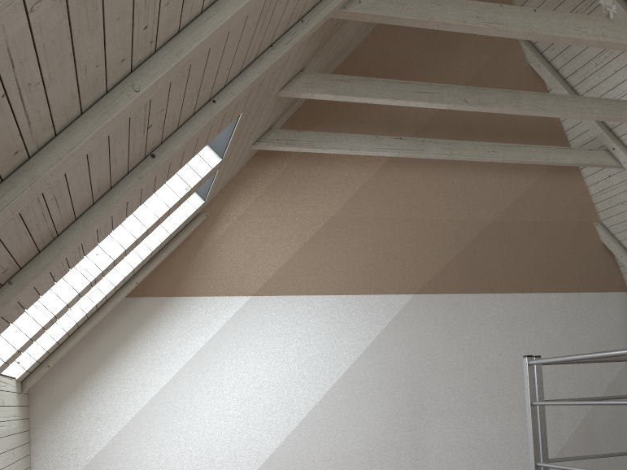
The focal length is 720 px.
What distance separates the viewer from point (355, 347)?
4.20m

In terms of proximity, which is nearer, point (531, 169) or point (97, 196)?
point (97, 196)

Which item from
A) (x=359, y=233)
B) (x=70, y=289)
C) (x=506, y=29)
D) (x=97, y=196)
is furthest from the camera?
(x=359, y=233)

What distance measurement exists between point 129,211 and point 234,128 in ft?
1.91

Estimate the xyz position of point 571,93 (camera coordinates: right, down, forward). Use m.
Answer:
(1.37, -0.74, 3.89)

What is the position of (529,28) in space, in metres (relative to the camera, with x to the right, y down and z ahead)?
(0.72, -0.68, 2.50)

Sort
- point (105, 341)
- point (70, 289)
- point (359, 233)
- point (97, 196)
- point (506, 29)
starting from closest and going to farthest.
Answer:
point (97, 196), point (506, 29), point (70, 289), point (105, 341), point (359, 233)

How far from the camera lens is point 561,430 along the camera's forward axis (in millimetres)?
4426

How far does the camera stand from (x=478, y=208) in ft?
13.9

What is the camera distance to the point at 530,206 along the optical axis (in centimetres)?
431

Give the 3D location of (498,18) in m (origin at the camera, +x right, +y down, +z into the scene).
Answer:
(0.61, -0.70, 2.47)

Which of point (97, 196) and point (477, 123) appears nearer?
point (97, 196)

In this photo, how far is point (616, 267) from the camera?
4671mm

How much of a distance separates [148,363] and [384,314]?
141 centimetres

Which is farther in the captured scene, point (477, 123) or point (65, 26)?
point (477, 123)

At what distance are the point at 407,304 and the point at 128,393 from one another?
1.71 metres

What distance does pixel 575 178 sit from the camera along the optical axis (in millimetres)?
4310

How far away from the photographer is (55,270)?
216cm

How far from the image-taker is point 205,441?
385 centimetres

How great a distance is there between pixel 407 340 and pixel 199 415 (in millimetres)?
1316

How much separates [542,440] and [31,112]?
8.03ft

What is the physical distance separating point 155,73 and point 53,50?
0.34 meters

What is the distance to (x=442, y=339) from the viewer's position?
4354 millimetres
